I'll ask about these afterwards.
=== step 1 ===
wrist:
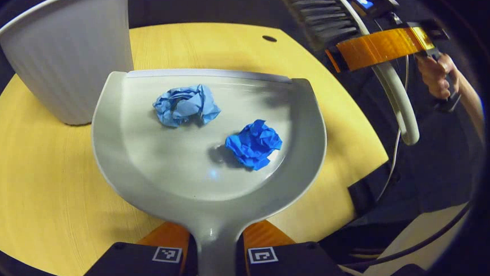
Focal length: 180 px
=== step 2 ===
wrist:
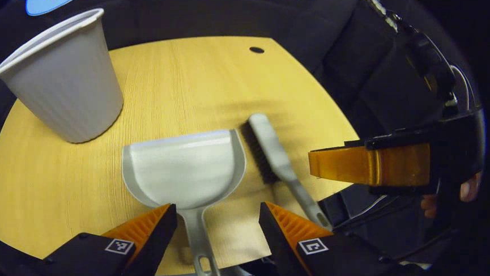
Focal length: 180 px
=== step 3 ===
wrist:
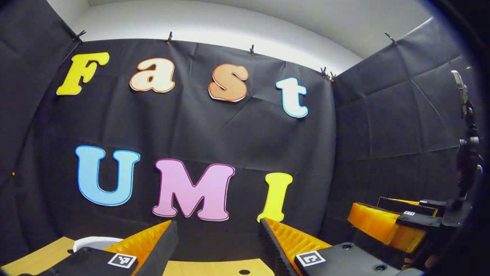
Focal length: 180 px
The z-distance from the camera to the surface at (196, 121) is 49.3 cm.
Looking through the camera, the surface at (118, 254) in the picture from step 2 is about 4.8 cm away.
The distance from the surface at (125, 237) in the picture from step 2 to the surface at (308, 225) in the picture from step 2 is 10.7 cm.
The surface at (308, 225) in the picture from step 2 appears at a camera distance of 9.4 cm.
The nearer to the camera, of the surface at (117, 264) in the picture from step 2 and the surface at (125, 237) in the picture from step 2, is the surface at (117, 264) in the picture from step 2.
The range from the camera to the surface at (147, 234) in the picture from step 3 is 9.1 cm.
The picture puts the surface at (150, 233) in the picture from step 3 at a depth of 9.4 cm.
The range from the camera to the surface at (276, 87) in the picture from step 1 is 18.7 cm.
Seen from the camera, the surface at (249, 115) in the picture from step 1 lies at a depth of 17.8 cm.
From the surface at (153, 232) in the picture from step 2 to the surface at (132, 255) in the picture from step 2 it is 2.8 cm.
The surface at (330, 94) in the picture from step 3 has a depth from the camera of 68.3 cm.
